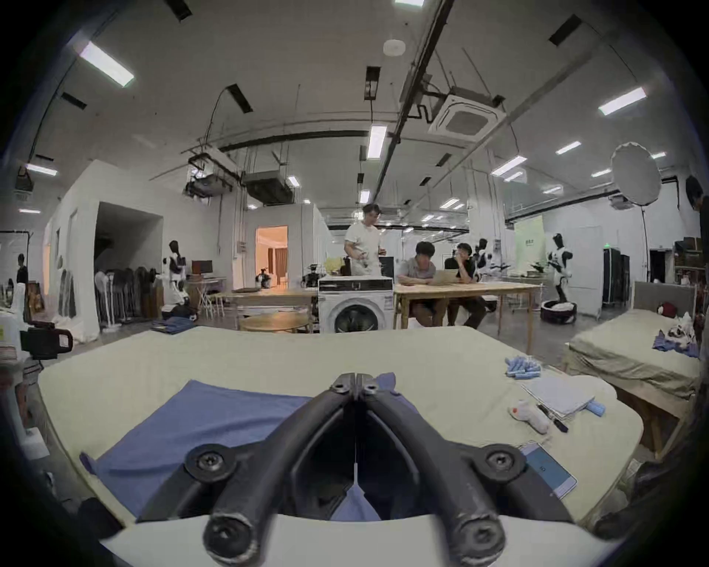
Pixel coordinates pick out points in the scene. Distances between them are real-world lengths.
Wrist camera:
The Euclidean distance from point (454, 276) to point (398, 126) measures 3.15 meters.
The Euclidean distance from point (321, 110) to point (199, 127) measures 3.65 meters.
The Euclidean distance from point (431, 316) to point (283, 246) measures 5.82 meters.
The picture puts point (283, 246) at a depth of 6.78 meters.
Point (321, 110) appears at a camera distance of 4.32 meters.
